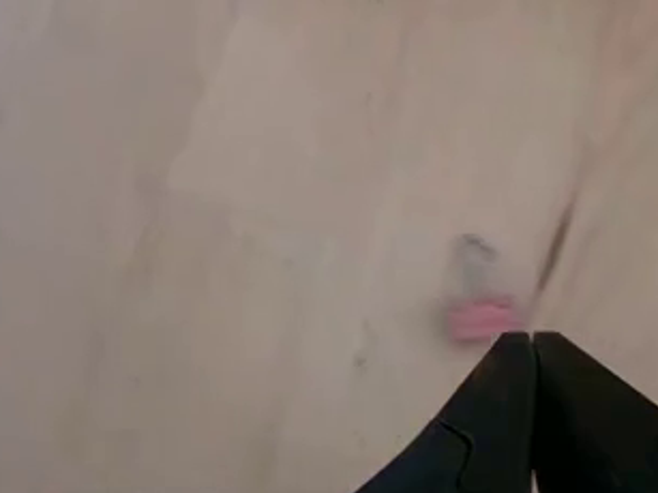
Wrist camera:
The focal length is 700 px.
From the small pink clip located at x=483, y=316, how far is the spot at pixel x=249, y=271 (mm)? Roughly 57 mm in a straight line.
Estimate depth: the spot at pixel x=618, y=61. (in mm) Maybe 171 mm.
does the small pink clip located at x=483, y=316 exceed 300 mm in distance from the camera no
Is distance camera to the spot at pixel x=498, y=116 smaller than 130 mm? no
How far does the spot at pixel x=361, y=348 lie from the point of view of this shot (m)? The spot at pixel x=361, y=348 sits about 0.164 m away.
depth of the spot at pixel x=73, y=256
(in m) The camera is 0.182 m from the spot at pixel x=73, y=256.
